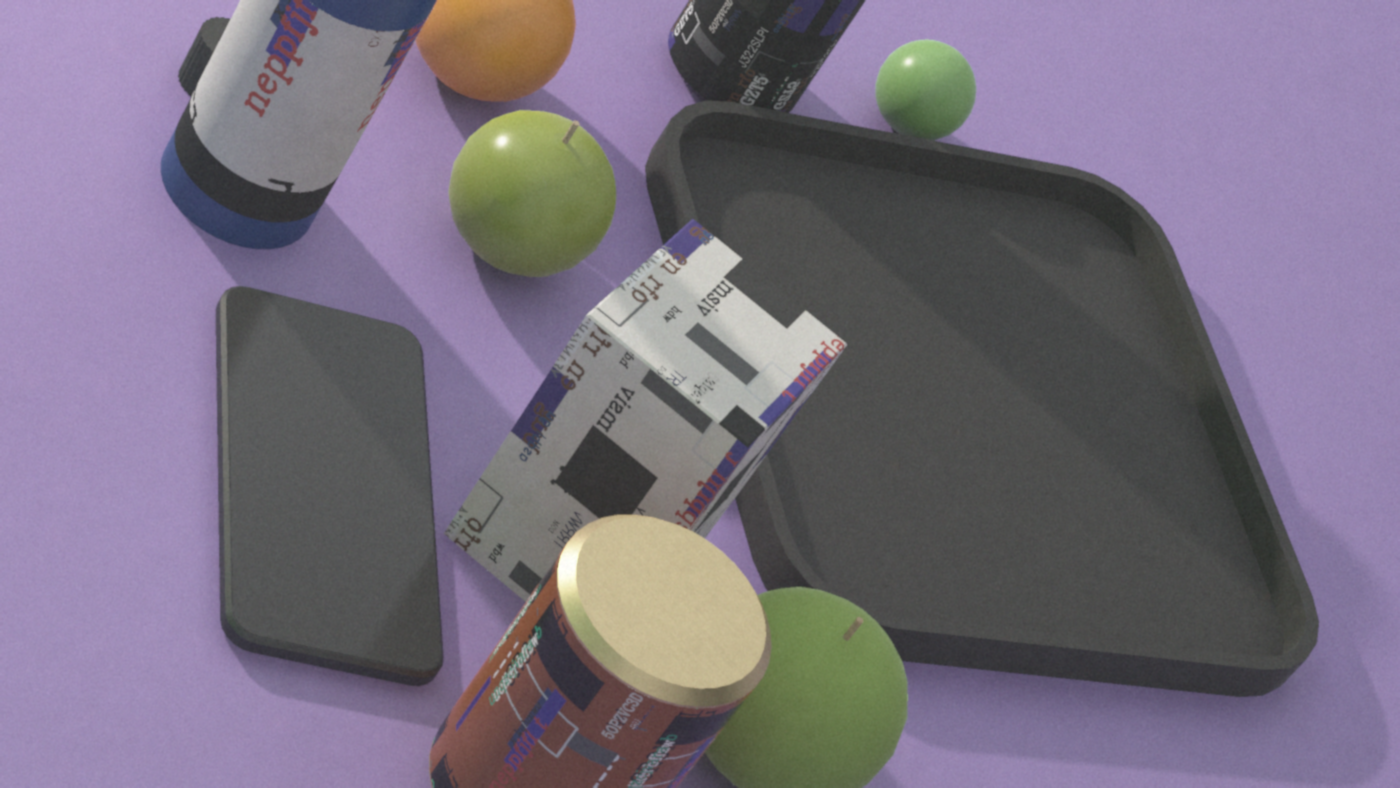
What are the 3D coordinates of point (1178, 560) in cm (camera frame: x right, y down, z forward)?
(19.0, 6.6, 140.3)

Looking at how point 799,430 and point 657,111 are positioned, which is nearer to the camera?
point 799,430

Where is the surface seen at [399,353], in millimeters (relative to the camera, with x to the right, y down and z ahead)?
(-108, -15, 1269)

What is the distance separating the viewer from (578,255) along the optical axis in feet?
4.32

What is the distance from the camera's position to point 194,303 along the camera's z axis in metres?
1.25

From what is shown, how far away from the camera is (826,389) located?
1.37m

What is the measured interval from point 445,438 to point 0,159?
0.19 m

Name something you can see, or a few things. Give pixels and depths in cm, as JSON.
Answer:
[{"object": "phone", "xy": [325, 489], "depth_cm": 120.9}, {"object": "tray", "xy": [996, 410], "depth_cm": 141.2}]

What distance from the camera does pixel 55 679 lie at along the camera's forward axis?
3.656 feet

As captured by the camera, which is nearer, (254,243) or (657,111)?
(254,243)

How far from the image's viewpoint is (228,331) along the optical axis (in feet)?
4.06

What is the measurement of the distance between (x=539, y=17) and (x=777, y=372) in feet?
0.79

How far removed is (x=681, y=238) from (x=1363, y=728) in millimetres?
376

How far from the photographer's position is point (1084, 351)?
1463 mm

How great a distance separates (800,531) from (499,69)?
0.21 metres

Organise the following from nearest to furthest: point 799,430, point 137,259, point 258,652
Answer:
point 258,652, point 137,259, point 799,430

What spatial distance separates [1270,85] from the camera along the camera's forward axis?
166.9 centimetres

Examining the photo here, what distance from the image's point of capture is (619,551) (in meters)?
1.10
